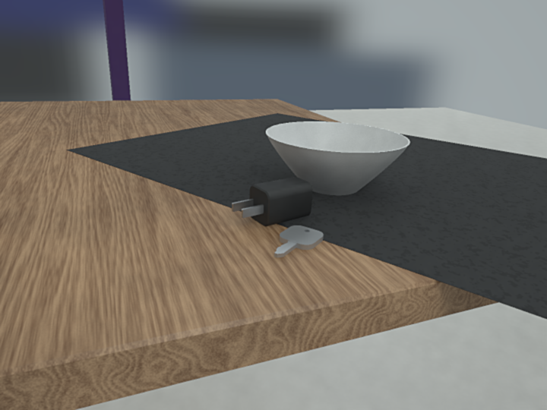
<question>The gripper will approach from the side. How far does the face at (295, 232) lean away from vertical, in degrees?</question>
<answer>90°.</answer>
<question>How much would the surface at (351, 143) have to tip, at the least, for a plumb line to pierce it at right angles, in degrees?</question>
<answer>52°.</answer>
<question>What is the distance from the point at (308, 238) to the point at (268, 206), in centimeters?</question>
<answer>3.6 cm.</answer>
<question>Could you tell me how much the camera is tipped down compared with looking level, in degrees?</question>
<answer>22°.</answer>
